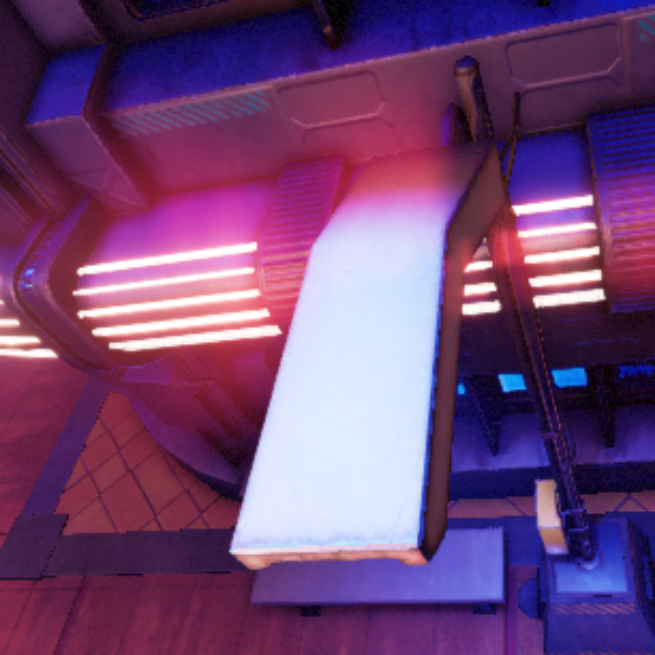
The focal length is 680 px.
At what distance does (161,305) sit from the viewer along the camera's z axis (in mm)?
4203

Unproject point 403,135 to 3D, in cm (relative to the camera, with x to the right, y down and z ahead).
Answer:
(46, -114, 392)

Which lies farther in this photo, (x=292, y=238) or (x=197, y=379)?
(x=197, y=379)

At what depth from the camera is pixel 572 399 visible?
681 cm

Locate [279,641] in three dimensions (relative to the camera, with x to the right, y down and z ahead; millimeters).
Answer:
(-409, 3153, 7552)

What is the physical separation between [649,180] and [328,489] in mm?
2656

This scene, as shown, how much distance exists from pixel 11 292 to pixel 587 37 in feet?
11.5

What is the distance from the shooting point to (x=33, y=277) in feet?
13.9

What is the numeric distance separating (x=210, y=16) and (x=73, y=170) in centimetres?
127

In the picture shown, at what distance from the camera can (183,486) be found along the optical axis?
9247 millimetres

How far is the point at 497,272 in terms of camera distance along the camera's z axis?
3130 mm

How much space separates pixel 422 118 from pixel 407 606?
207 inches

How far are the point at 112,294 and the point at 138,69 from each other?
4.50ft

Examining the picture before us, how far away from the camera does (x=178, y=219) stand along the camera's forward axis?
14.6 feet

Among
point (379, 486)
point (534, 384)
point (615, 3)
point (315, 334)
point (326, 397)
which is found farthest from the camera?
point (534, 384)

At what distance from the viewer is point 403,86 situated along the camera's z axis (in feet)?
12.0

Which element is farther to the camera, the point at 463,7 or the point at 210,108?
the point at 210,108

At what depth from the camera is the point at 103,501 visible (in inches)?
378

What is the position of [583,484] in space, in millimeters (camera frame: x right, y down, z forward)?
(2681, 1619, 6970)

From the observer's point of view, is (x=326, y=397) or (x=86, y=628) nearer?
(x=326, y=397)

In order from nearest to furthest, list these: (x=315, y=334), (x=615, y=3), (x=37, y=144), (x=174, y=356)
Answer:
(x=315, y=334) < (x=615, y=3) < (x=37, y=144) < (x=174, y=356)

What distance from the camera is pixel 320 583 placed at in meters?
6.94

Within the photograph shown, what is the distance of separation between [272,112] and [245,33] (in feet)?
1.76
